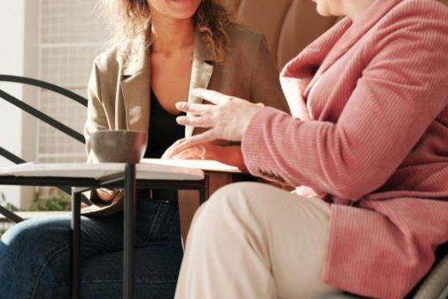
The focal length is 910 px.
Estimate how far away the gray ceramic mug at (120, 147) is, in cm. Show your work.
Endpoints: (87, 142), (145, 144)
Actual size ≈ 9.8 cm
Apparent size = √((145 − 87)² + (144 − 142)²) = 58 px
Depth = focal length × actual size / apparent size = 910 × 9.8 / 58 = 153.8 cm
